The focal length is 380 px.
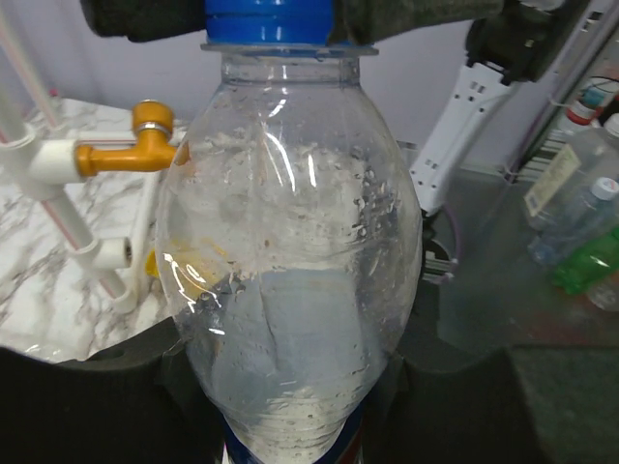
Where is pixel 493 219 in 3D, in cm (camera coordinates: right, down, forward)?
(35.4, -3.3, 73.8)

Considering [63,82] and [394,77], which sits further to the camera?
[63,82]

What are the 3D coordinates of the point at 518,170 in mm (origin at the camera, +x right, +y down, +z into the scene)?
(438, -140, 799)

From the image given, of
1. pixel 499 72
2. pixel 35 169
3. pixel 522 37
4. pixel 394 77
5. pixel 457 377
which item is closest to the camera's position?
pixel 457 377

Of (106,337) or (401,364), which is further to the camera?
(106,337)

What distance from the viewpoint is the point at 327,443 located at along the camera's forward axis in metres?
0.09

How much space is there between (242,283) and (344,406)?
3.3cm

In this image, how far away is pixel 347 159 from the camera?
2.82 inches

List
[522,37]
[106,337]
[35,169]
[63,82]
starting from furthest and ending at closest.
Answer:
[63,82] > [106,337] > [522,37] > [35,169]

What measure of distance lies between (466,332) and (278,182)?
0.60 metres

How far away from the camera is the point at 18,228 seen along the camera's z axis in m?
0.62

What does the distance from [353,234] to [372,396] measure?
0.04m

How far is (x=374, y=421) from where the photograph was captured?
0.273 ft

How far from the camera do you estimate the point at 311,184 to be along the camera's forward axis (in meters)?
0.07

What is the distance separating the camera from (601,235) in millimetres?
572

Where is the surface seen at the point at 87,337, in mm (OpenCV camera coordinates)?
(-317, 142, 529)

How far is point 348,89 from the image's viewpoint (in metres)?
0.07

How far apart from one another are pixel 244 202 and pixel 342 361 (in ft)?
0.12

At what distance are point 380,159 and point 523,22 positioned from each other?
0.39m

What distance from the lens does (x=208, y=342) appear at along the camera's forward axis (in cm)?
7.6

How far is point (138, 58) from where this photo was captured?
2.539ft

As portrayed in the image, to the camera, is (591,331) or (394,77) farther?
(394,77)
